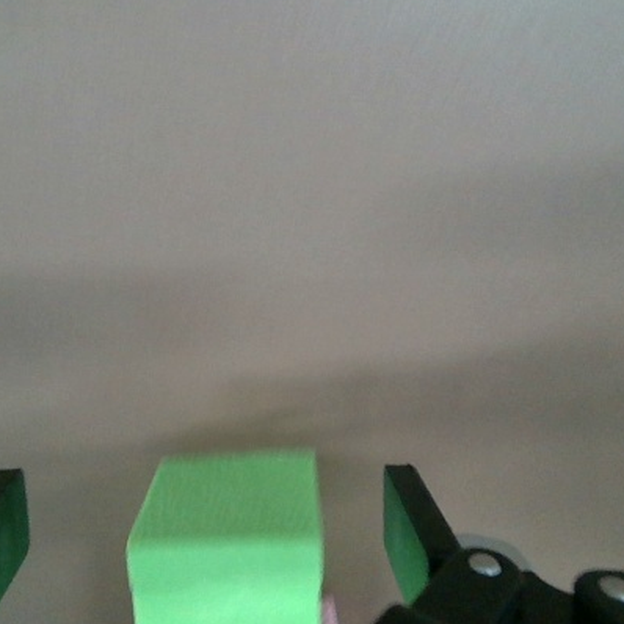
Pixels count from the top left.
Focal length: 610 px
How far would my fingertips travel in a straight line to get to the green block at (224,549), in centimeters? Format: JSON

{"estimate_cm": 2.1}

